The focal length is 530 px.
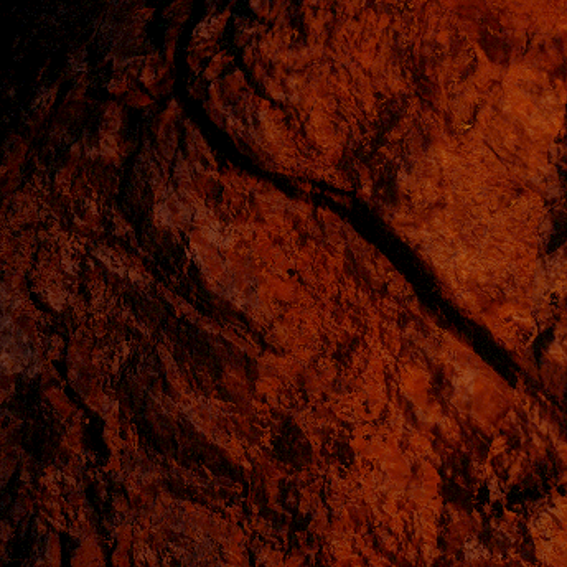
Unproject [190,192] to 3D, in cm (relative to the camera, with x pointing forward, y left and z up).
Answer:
(127, 23, 23)

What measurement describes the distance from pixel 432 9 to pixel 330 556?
1278 millimetres

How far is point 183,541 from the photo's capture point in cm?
121

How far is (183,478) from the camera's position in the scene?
4.04ft

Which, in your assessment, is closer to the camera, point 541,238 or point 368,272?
point 368,272

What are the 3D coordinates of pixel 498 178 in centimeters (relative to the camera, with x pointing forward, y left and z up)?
(135, -53, 27)

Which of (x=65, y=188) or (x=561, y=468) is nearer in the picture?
(x=561, y=468)

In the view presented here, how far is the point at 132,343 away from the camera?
128 centimetres

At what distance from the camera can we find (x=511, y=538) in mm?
1143

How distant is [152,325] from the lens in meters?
1.27

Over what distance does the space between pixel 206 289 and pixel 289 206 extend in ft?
0.90

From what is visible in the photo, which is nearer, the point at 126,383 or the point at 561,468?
the point at 561,468

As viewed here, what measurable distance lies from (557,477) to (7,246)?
4.47 feet

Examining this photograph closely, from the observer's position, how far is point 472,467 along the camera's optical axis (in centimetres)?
120

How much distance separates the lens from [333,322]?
1.23 metres

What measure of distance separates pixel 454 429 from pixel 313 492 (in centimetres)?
32

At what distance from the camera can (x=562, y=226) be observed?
4.39 feet

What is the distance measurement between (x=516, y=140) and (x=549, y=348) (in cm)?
53

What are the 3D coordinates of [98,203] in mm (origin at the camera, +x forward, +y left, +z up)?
(1329, 489, 214)

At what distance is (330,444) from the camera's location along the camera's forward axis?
1.20 m

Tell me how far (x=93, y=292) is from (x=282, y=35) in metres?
0.81
